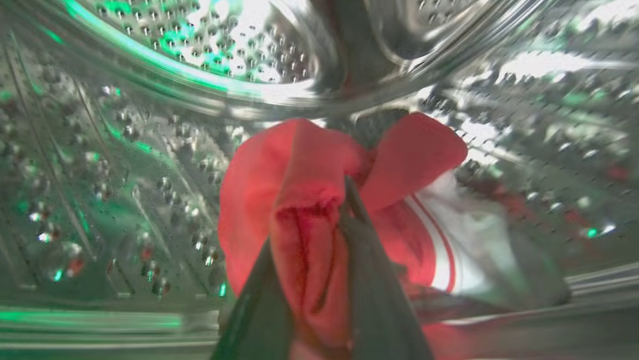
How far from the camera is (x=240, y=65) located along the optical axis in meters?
0.335

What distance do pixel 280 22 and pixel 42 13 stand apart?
0.218 m

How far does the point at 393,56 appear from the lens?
0.318 metres

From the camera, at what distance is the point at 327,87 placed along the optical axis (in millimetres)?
355

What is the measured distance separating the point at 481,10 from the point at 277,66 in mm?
237

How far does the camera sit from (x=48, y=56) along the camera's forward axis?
234mm

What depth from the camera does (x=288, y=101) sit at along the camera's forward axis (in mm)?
365

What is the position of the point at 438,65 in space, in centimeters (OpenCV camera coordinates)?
(14.3, -13.8, 31.5)

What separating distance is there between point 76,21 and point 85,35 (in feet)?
0.049

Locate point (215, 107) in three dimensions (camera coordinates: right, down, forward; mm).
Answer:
(-127, -89, 331)

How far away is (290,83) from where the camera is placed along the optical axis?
353mm

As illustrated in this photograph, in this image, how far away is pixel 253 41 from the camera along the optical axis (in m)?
0.307

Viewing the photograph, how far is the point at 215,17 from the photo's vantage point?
11.09 inches

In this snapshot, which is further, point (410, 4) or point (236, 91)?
point (236, 91)

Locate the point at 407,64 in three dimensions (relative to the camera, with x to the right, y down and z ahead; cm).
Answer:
(10.8, -14.3, 32.6)

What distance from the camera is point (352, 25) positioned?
288mm

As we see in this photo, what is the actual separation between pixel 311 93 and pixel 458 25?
0.191 metres

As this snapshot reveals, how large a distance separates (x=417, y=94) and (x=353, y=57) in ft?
0.302

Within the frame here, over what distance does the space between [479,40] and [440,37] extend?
1.63 inches
